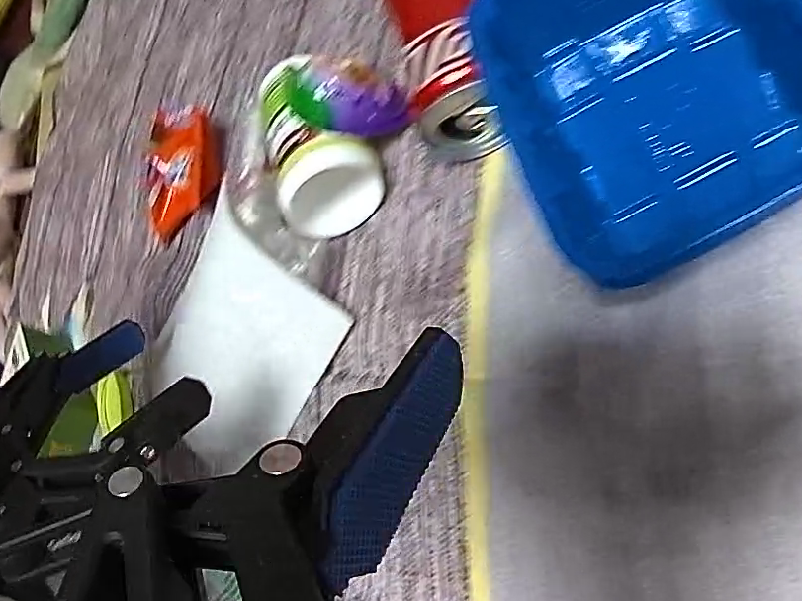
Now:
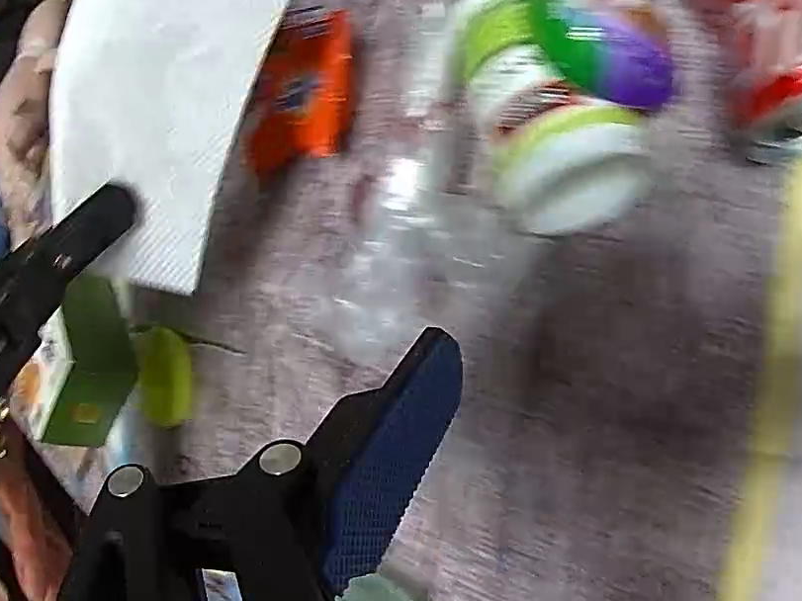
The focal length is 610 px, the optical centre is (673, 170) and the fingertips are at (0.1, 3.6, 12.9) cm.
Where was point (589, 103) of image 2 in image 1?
[315, 139]
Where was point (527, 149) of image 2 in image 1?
[282, 179]
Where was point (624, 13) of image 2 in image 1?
[342, 72]
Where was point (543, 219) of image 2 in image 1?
[319, 228]
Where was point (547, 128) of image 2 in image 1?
[291, 162]
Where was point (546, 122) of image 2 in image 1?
[291, 157]
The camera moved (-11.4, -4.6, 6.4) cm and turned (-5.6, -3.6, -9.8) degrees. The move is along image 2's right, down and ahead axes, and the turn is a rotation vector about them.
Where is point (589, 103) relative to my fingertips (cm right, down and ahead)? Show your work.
Match in image 1: (315, 139)
Lens distortion: too large to triangulate
Depth ≈ 19.2 cm
Right of the camera = (x - centre x) · depth / focal length = (589 - 673) · 19.2 / 610 = -2.6 cm
Down from the camera = (y - centre y) · depth / focal length = (103 - 170) · 19.2 / 610 = -2.1 cm
From the fingertips = (right, down, depth) - fingertips = (-2.6, -2.1, 19.2) - (0.1, 3.6, 12.9) = (-2.7, -5.7, 6.3) cm
Would the fingertips close on that exact spot? no
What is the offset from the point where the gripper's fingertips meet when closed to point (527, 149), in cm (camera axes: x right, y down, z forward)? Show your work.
Match in image 1: (282, 179)
Lens distortion: too large to triangulate
Depth ≈ 18.7 cm
Right of the camera = (x - centre x) · depth / focal length = (527 - 673) · 18.7 / 610 = -4.5 cm
Down from the camera = (y - centre y) · depth / focal length = (149 - 170) · 18.7 / 610 = -0.6 cm
From the fingertips = (right, down, depth) - fingertips = (-4.5, -0.6, 18.7) - (0.1, 3.6, 12.9) = (-4.6, -4.2, 5.8) cm
Would the fingertips close on that exact spot? no
